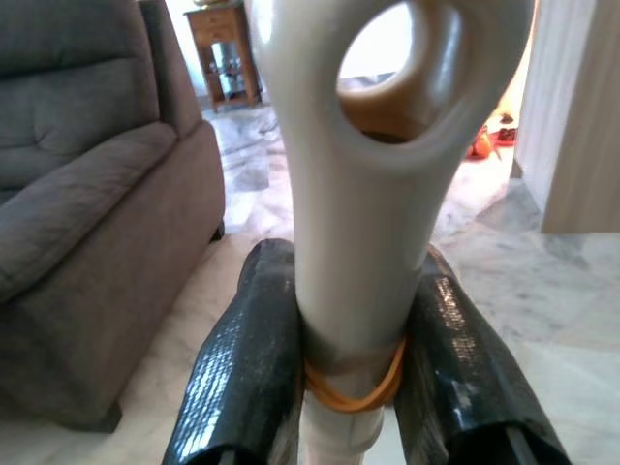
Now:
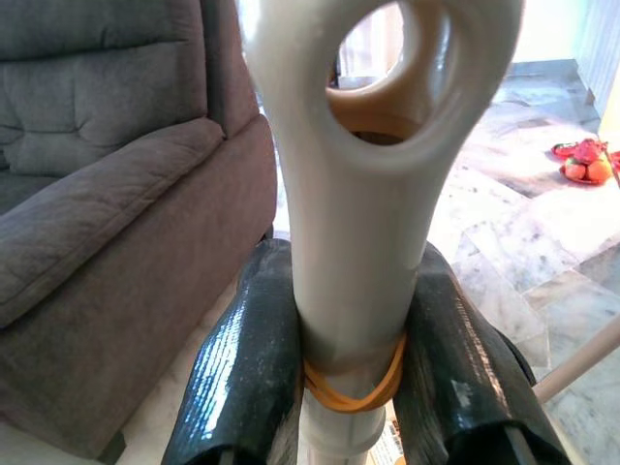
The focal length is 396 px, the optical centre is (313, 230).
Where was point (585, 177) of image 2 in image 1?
[474, 153]
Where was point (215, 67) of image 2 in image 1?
[163, 79]
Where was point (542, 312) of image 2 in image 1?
[452, 252]
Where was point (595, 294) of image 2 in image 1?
[488, 235]
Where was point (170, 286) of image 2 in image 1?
[149, 265]
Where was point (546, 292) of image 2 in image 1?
[455, 238]
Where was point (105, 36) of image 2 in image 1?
[63, 56]
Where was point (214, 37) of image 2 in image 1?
[160, 54]
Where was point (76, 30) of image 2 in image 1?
[32, 52]
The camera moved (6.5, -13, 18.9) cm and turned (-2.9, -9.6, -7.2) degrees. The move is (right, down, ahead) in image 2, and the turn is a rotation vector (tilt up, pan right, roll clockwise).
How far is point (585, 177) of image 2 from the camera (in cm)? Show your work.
Match in image 1: (474, 153)
Lens distortion: small
Without the rotation = (474, 153) rotated by (2.9, 9.6, 7.2) degrees = (571, 151)
Parallax in y = 151 − 177 = -26 px
Pixels from centre = 151 − 230 = -79 px
Depth = (focal length × move down − pixels from centre × move ahead) / parallax = (396 × (-13) − (-79) × 18.9) / (-26) = (-5148 − (-1493.1)) / (-26) = -3654.9 / (-26) = 140.6 cm
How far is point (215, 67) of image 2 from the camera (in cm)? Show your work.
Match in image 1: (163, 79)
Lens distortion: small
Without the rotation = (163, 79) rotated by (2.9, 9.6, 7.2) degrees = (253, 50)
Parallax in x = 253 − 215 = 38 px
Pixels from centre = 253 − 313 = -60 px
Depth = (focal length × move right − pixels from centre × move ahead) / parallax = (396 × 6.5 − (-60) × 18.9) / 38 = (2574 − (-1134)) / 38 = 3708 / 38 = 97.6 cm
